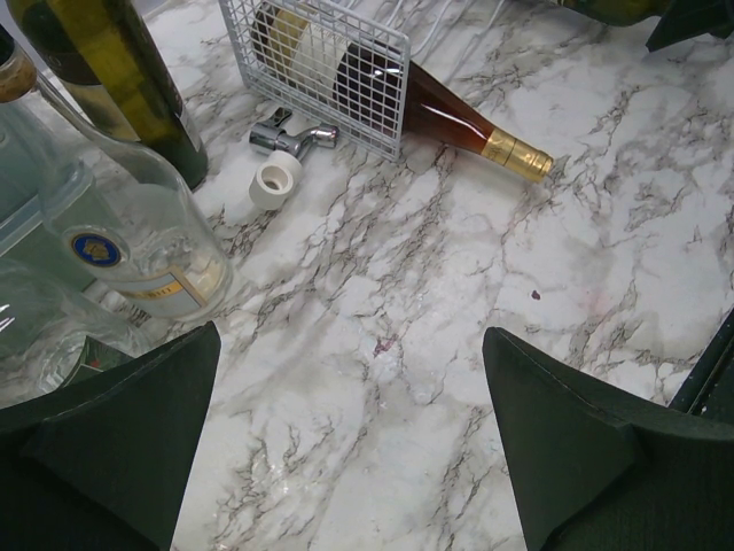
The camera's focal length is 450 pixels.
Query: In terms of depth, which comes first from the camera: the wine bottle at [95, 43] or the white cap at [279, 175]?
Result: the wine bottle
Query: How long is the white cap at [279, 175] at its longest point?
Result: 0.058m
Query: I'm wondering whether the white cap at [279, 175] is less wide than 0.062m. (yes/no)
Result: yes
